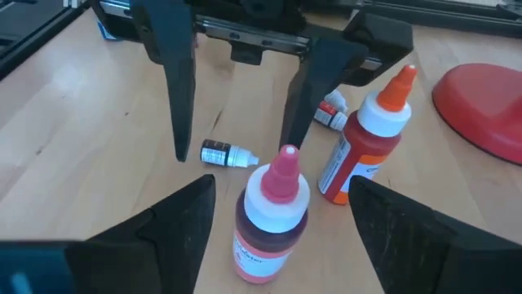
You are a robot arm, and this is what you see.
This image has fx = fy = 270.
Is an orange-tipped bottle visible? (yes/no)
yes
